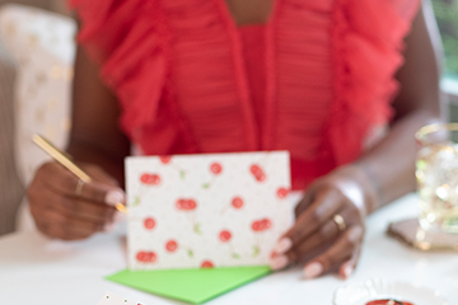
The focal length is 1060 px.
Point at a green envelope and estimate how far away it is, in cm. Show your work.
Location: (190, 281)
Opposite edges: (106, 278), (269, 272)
Size in the image = √((269 − 106)² + (278 − 272)²) = 163 px
Actual size ≈ 13.3 cm
Depth = focal length × actual size / size in the image = 1060 × 13.3 / 163 = 86.5 cm
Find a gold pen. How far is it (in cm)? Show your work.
Location: (68, 163)
Opposite edges: (33, 136), (126, 212)
Size in the image = √((126 − 33)² + (212 − 136)²) = 120 px
Actual size ≈ 10.6 cm
Depth = focal length × actual size / size in the image = 1060 × 10.6 / 120 = 93.6 cm
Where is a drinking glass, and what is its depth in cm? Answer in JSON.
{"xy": [457, 176], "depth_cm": 91.9}
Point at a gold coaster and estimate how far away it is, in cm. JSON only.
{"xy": [445, 239], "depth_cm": 92.8}
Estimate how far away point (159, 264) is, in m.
0.893
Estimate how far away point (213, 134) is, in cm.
108.5
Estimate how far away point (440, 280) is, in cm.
86.6
